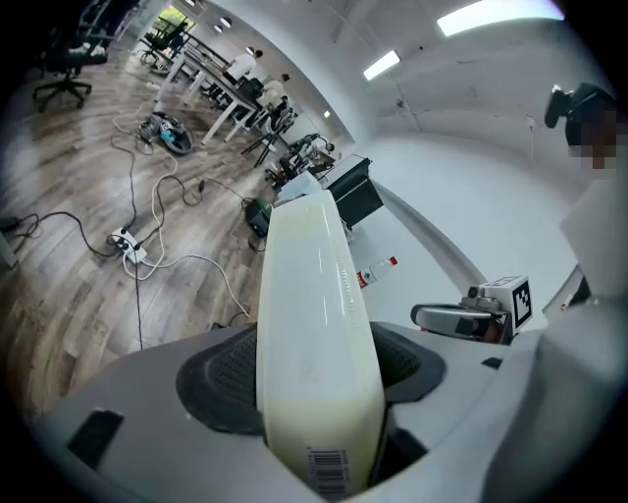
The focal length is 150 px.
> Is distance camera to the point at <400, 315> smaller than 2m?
yep
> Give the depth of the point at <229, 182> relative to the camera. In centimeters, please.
Roughly 152.9cm from the viewpoint.
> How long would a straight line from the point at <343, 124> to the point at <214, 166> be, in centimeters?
368.1cm or so.
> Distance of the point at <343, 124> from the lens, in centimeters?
It's about 329.8cm away.
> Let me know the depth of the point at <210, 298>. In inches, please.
Somewhere near 30.9in.
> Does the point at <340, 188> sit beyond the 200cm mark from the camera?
nope
